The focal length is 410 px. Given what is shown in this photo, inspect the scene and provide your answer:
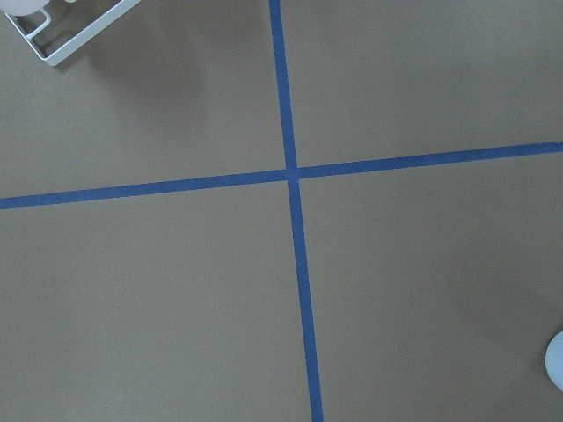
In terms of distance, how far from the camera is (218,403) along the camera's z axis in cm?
35.3

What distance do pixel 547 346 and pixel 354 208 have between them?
0.204m

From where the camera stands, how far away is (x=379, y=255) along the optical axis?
0.356 m

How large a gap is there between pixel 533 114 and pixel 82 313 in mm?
433

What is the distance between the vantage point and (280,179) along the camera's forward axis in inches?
14.17

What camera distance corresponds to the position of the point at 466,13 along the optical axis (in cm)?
36.4

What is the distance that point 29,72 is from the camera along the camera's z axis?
0.369m

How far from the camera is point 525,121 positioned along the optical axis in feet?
1.178

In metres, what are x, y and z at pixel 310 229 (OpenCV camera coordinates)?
(0.025, 0.014, 0.358)

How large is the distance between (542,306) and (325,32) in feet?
1.001

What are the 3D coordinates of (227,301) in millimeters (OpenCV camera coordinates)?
(-47, 77, 356)

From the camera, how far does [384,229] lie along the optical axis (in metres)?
0.357

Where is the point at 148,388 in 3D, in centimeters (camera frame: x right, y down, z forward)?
(-11.6, 15.2, 35.5)

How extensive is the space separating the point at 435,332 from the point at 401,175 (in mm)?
139

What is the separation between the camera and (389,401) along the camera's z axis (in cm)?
35.0

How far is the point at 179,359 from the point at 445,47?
1.184 feet

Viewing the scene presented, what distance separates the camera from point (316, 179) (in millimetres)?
360

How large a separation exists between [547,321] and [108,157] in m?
0.409
